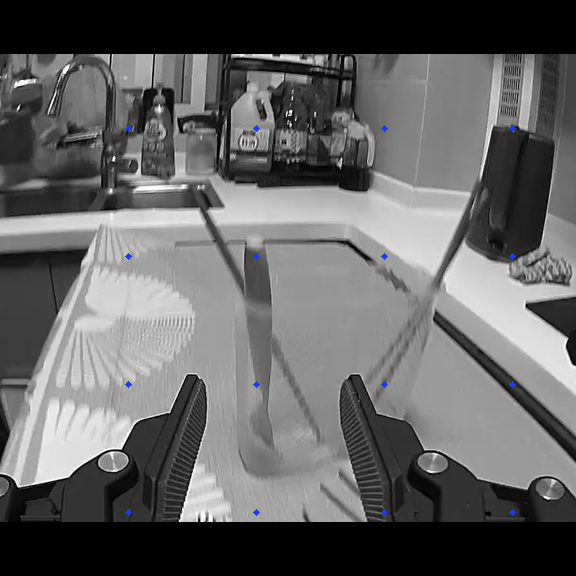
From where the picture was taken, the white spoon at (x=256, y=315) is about 24.2 cm away.
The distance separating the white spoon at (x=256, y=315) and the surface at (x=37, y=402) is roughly 23.7 cm.
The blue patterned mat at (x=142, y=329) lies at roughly 46.6 cm from the camera.
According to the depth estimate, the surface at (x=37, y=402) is 30.9 cm from the camera.
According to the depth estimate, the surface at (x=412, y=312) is 28.3 cm from the camera.
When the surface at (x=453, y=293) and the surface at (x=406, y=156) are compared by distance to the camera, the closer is the surface at (x=453, y=293).
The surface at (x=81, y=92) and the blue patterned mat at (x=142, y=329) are 88.1 cm apart.
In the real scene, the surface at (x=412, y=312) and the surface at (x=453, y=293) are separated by 27.8 cm, point to point.
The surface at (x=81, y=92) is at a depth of 95.5 cm.
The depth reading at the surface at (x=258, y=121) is 106.2 cm.
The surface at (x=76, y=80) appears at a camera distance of 94.7 cm.
